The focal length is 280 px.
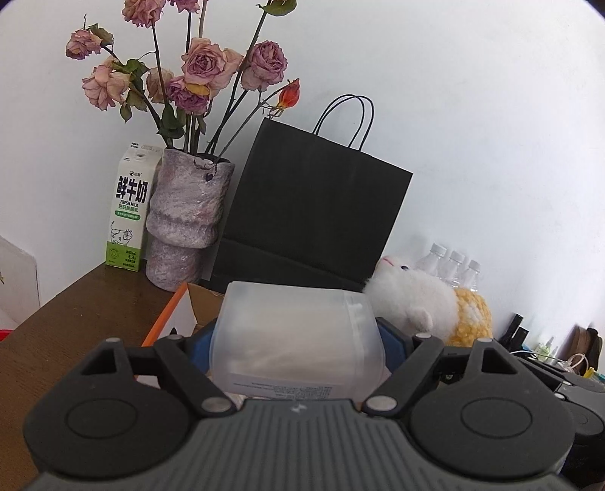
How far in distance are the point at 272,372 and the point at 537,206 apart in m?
0.805

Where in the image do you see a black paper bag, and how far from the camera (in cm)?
(314,215), 43.5 cm

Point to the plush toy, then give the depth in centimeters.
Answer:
(416, 306), 14.8 centimeters

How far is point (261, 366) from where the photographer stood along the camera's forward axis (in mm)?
106

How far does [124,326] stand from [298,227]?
30.4 centimetres

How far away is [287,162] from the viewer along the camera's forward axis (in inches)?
16.27

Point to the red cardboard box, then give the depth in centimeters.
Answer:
(168,319), 29.2 centimeters

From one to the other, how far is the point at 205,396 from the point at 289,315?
2.51 inches

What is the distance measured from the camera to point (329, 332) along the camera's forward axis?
0.382 ft

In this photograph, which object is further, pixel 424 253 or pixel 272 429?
pixel 424 253

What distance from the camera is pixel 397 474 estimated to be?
37mm

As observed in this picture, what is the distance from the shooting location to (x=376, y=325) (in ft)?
0.404

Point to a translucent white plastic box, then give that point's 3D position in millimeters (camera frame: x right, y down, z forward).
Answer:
(295, 325), at (-2, 31, 118)

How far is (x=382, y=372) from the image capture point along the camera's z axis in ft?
0.356

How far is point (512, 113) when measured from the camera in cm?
47.7

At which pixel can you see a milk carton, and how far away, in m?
[129,212], 0.430 m

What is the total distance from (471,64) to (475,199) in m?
0.322

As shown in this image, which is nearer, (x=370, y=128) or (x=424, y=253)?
(x=370, y=128)

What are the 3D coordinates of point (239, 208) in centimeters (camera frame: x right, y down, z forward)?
(-9.3, -6.8, 42.5)

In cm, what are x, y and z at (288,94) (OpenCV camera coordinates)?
(-1.3, -18.0, 28.4)

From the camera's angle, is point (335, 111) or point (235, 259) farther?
point (335, 111)

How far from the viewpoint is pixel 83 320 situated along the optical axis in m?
0.302
